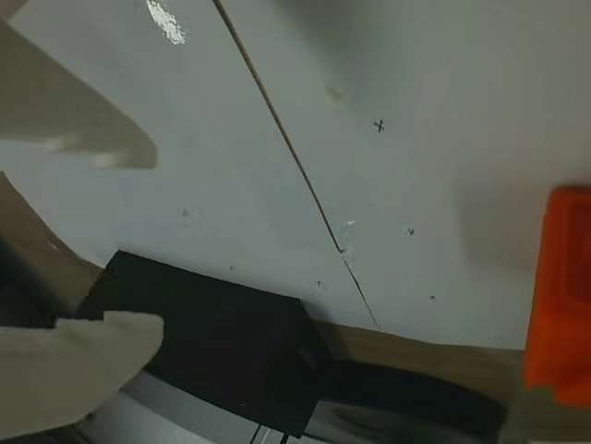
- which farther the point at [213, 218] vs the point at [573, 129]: the point at [213, 218]
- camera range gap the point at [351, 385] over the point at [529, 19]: 0.185 m
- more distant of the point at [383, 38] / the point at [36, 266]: the point at [36, 266]
